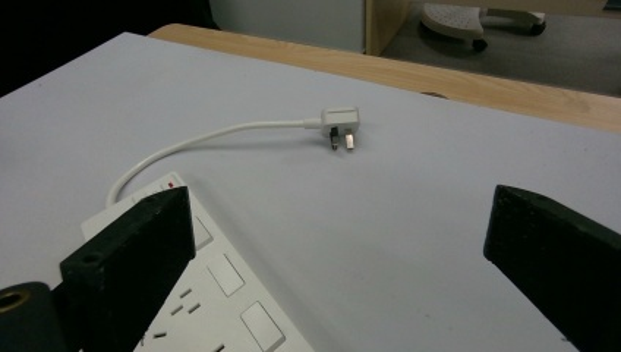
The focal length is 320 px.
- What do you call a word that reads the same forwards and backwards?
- It's called a palindrome, like the word 'level'.
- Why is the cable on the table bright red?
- The cable isn't red; it's white.
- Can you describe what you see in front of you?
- I see a pale tabletop with a white power strip at the lower left, and its cable curves across to a plug with metal pins. Dark gripper fingers show at the left and right edges of my view. Beyond the table there is wooden furniture and what looks like a wheeled chair base on a grey floor.
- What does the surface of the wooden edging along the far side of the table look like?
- It is light brown wood with a dark, knot-like mark on it.
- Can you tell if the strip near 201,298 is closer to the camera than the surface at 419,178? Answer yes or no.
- Yes
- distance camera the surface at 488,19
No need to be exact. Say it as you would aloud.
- One thousand six hundred eighty-six millimetres
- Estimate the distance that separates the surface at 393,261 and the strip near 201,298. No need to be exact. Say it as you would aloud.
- One hundred thirty-two millimetres
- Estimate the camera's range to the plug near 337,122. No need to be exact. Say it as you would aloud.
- Two hundred ninety-three millimetres
